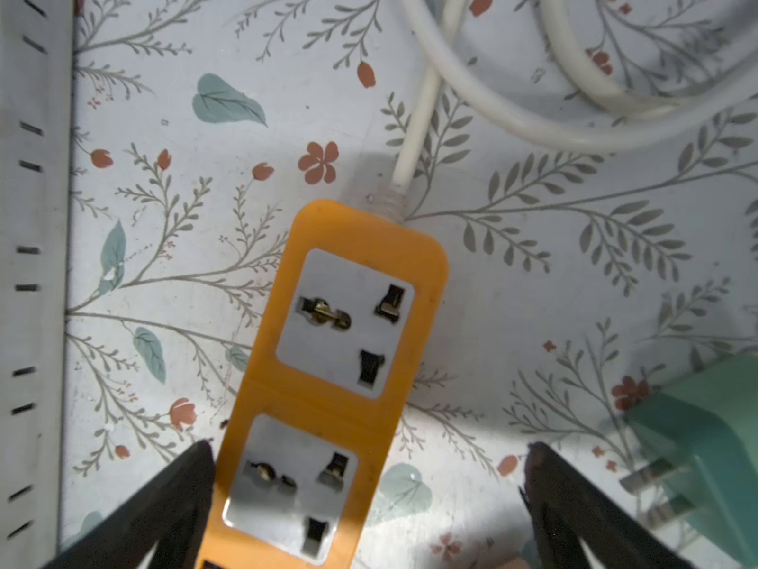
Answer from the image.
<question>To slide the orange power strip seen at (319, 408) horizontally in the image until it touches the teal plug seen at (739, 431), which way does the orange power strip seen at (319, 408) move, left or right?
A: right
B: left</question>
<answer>A</answer>
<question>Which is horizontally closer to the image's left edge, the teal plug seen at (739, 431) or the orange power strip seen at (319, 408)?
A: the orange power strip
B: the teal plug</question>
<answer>A</answer>
